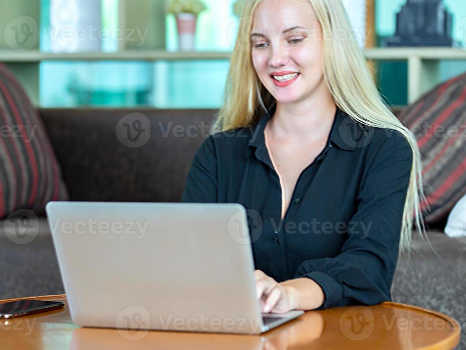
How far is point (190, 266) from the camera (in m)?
1.011
